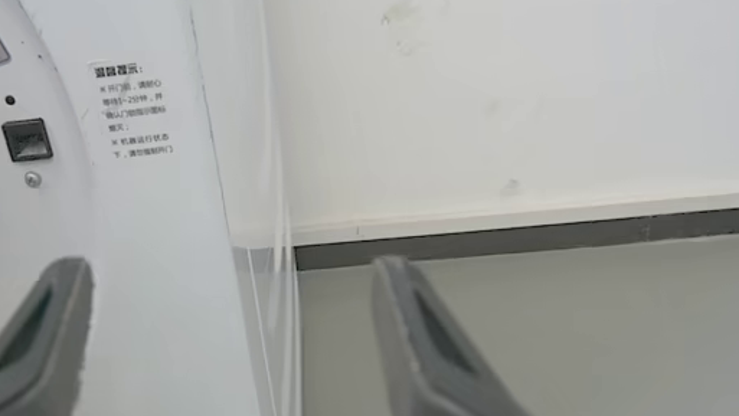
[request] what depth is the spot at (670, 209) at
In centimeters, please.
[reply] The depth is 105.5 centimeters.
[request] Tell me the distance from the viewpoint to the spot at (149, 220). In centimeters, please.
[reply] Around 34.9 centimeters.
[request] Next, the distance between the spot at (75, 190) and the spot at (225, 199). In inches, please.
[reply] They're about 3.2 inches apart.
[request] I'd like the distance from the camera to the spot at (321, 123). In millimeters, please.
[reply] 974 millimeters or so.
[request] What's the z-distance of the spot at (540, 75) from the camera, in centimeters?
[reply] Its depth is about 96.5 centimeters.
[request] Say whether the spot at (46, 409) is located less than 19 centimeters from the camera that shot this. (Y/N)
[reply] Y
